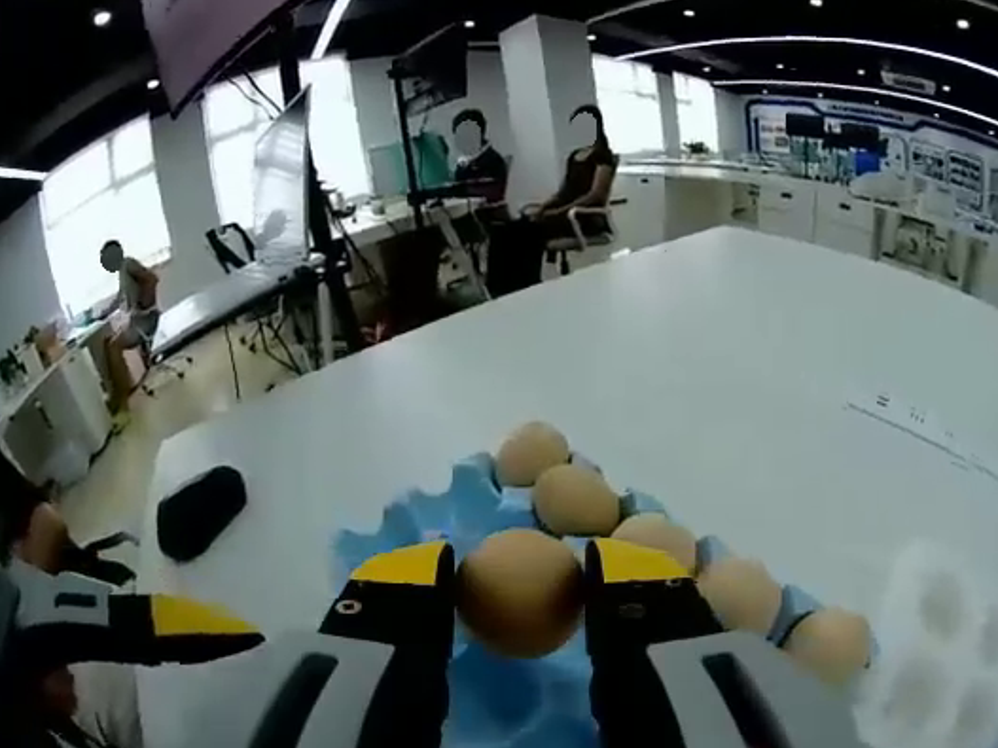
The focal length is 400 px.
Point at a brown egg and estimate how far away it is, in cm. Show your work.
Location: (536, 445)
Edges: (497, 475), (560, 433)
Span in the image = √((560 - 497)² + (475 - 433)²) = 76 px
True span ≈ 4.3 cm
Distance from the camera = focal length · true span / span in the image = 400 · 4.3 / 76 = 22.6 cm
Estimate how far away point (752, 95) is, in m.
5.124
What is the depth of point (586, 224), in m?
2.149
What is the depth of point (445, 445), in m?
0.305
